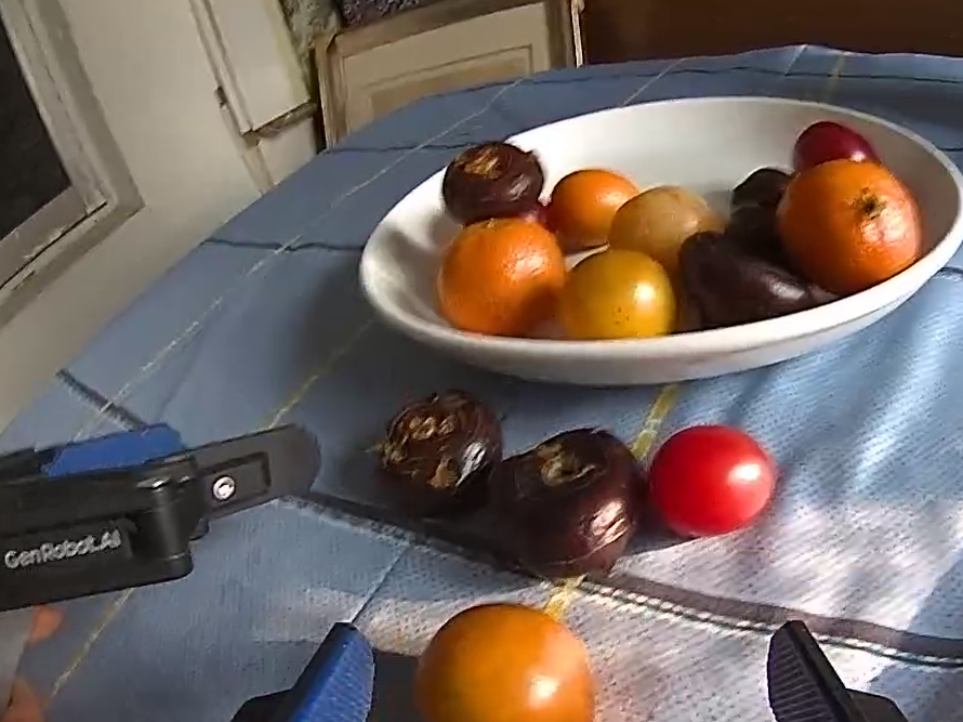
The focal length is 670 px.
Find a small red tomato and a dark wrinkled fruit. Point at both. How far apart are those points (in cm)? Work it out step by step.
Small red tomato: at (709, 476), depth ~ 16.0 cm
Dark wrinkled fruit: at (570, 500), depth ~ 16.5 cm
Offset across the image ~ 3.4 cm
Depth offset = 16.5 - 16.0 = 0.5 cm
Total distance = sqrt(offset across the image**2 + depth offset**2) = sqrt(3.4**2 + 0.5**2) = 3.4 cm
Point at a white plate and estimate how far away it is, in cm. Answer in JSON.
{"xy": [703, 144], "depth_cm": 33.6}
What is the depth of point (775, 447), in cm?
18.8
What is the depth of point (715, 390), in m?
0.21
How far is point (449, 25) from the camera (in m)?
1.10
